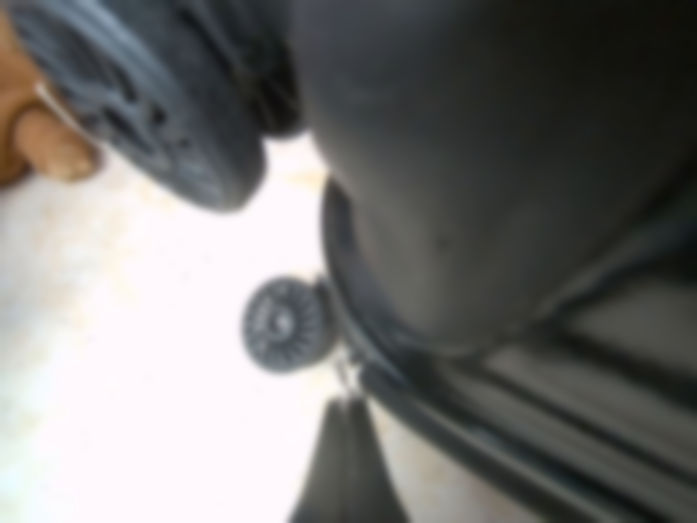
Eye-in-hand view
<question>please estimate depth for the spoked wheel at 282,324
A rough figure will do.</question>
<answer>around 192 mm</answer>
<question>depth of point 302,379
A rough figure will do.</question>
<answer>around 200 mm</answer>
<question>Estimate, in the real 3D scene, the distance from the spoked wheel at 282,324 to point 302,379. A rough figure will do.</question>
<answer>around 39 mm</answer>
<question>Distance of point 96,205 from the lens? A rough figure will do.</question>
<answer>around 277 mm</answer>
